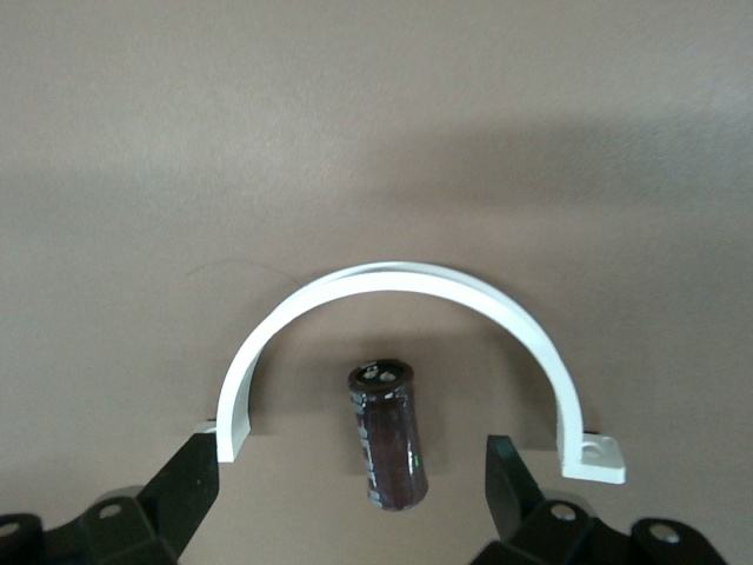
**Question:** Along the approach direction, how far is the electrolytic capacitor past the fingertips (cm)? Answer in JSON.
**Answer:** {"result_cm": 3.1}

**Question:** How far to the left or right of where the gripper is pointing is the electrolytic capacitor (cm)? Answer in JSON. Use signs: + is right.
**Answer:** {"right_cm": 1.3}

